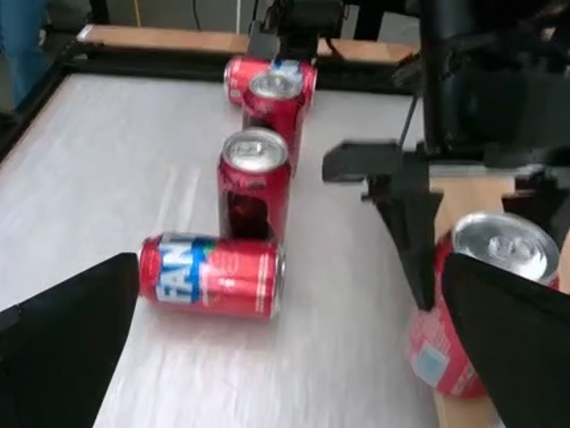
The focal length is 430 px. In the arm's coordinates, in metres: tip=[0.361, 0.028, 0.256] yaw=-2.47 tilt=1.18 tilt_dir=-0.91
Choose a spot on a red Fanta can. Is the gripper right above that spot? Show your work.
Red Fanta can: at (211, 275)
Spot straight below the gripper: below the image
Offset right in the image ≈ -0.035 m
Offset up in the image ≈ 0.143 m
Image right, in the arm's axes = (cos(yaw), sin(yaw)) = (cos(-2.47), sin(-2.47)) = (-0.783, -0.622)
Image up, in the arm's axes = (-sin(yaw), cos(yaw)) = (0.622, -0.783)
Move = offset right * image right + offset up * image up = -0.035 * (-0.783, -0.622) + 0.143 * (0.622, -0.783) = (0.116, -0.090) m
Goal = tip + move = (0.361, 0.028) + (0.116, -0.090) = (0.477, -0.062) m
Distance to move = sqrt(0.116^2 + (-0.090)^2) = 0.147 m
Lined up (within 0.02 m)? 0.147 >= 0.02, so no
